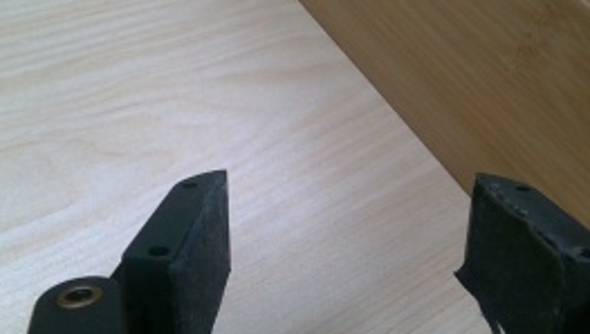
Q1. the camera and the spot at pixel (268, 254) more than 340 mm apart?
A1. No.

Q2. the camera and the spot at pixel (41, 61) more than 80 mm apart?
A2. Yes.

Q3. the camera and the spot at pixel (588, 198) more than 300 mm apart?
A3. No.

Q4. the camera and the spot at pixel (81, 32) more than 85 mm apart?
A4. Yes.

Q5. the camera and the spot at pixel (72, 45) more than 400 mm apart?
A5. No.

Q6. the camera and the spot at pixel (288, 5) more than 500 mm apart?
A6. No.

